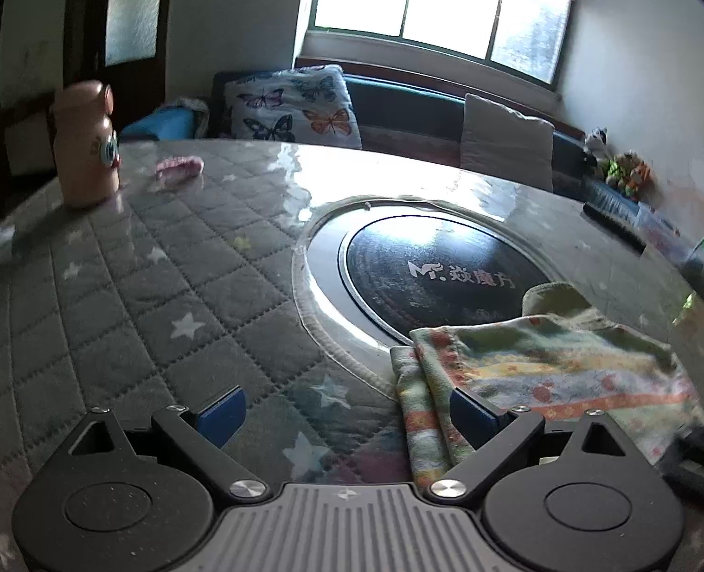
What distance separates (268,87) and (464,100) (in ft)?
3.534

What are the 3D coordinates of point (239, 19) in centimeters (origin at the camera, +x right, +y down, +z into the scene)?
(-61.8, -149.8, 141.9)

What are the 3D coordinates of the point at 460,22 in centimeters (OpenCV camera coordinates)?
(84.4, -208.0, 202.2)

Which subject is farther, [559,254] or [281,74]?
[281,74]

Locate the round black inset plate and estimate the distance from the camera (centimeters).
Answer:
(444,272), 32.1 centimeters

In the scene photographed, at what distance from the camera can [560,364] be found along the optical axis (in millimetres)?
211

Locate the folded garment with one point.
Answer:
(545, 379)

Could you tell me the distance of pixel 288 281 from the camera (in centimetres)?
27.0

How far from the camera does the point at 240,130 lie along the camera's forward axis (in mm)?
1381

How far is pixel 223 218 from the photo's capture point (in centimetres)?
33.4

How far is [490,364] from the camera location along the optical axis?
210 mm

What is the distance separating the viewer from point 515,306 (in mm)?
297

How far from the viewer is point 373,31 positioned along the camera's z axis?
6.874 ft

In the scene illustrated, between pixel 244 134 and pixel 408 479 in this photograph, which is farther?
pixel 244 134

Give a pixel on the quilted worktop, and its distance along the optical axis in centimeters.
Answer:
(169,305), 22.8 centimeters

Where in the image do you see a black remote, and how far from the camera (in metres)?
(614, 222), 0.556 metres

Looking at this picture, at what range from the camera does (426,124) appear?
5.696 ft

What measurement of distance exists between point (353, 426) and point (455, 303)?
152mm

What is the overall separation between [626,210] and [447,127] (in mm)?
1128

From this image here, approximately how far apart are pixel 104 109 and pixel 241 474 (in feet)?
1.404

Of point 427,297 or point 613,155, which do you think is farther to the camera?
point 613,155

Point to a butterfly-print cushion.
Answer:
(295, 105)
